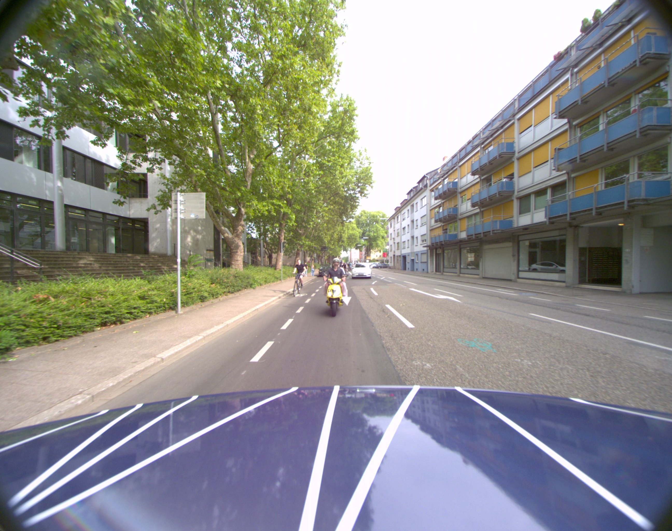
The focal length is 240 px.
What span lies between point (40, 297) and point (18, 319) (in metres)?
2.12

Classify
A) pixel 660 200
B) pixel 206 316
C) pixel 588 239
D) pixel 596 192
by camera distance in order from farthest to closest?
pixel 588 239
pixel 596 192
pixel 660 200
pixel 206 316

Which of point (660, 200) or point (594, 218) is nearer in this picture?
point (660, 200)

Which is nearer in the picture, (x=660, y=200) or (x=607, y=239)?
(x=660, y=200)

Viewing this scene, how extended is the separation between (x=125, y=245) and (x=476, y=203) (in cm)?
3173

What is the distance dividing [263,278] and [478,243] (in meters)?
19.1

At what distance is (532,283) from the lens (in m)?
15.5

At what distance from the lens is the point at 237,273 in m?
11.6

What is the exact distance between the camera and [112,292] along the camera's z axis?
635 cm

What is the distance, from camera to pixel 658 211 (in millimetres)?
9324

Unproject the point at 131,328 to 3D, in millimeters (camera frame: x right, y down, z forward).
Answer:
(-4905, 1425, 5613)

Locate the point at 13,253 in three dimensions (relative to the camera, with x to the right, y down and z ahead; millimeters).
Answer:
(-13518, -596, 9845)

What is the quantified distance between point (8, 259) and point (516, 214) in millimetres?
25587

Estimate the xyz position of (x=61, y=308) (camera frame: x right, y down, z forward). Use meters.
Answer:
(-5.63, 0.81, 4.81)

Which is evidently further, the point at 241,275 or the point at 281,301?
the point at 241,275

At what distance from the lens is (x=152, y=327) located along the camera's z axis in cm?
594

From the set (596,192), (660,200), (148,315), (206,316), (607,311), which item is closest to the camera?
(148,315)

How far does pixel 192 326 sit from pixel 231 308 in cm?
233

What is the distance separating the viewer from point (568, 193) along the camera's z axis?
12.8m

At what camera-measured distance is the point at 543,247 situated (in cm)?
2062

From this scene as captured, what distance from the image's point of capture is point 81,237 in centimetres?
1983

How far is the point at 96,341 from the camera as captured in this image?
471 cm

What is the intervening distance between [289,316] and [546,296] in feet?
40.6
